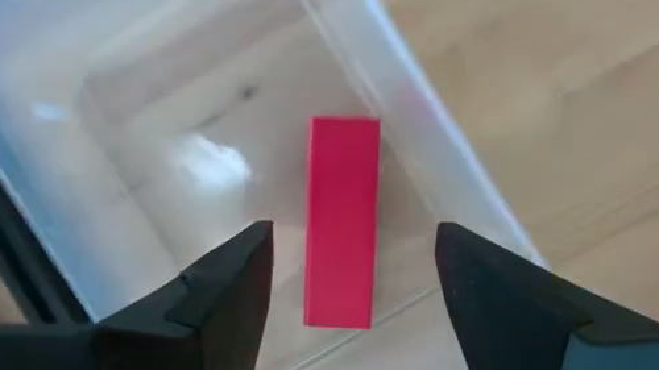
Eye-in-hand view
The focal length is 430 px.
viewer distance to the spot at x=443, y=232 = 10 cm
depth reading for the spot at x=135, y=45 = 20 cm
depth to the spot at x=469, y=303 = 9 cm
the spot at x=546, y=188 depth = 20 cm
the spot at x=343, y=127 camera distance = 18 cm
